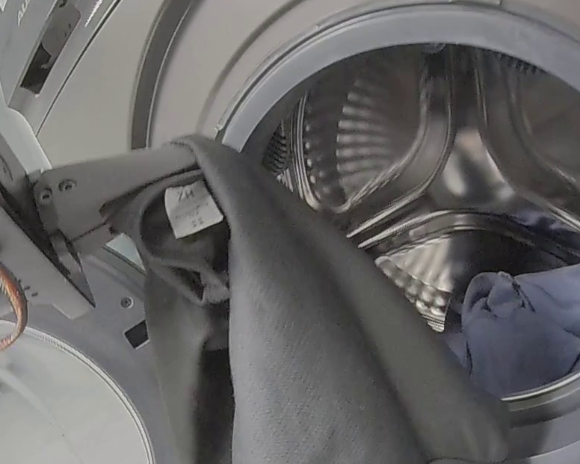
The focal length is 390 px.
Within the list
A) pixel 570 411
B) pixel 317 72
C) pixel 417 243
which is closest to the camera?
pixel 317 72

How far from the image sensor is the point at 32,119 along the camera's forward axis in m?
0.343

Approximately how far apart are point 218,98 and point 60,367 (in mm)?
239

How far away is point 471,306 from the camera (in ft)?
1.368

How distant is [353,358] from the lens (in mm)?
157

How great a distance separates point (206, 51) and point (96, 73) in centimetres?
10.0

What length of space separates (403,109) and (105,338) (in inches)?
16.34

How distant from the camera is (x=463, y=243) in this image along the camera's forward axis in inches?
19.71

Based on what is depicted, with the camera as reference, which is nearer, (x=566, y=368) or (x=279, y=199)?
(x=279, y=199)

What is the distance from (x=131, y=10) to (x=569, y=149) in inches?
17.32

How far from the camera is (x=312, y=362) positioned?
148 mm

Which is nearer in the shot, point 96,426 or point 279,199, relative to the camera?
point 279,199

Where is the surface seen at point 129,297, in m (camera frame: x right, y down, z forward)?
(-0.129, 0.050, 0.293)

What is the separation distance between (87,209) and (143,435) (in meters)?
0.246

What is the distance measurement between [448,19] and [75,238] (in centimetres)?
18.0

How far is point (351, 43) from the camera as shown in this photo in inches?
7.22

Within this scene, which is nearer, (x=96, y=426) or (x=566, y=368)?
(x=96, y=426)

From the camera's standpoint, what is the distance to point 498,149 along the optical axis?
1.372 ft

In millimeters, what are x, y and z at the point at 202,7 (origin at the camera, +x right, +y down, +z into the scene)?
(-48, -136, 218)

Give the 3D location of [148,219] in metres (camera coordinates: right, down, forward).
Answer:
(-0.056, -0.006, 0.151)

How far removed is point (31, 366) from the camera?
25.7 centimetres

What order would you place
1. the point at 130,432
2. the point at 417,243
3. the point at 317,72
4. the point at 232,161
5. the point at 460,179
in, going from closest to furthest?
the point at 232,161
the point at 317,72
the point at 130,432
the point at 460,179
the point at 417,243

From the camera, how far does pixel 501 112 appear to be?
40.6 cm
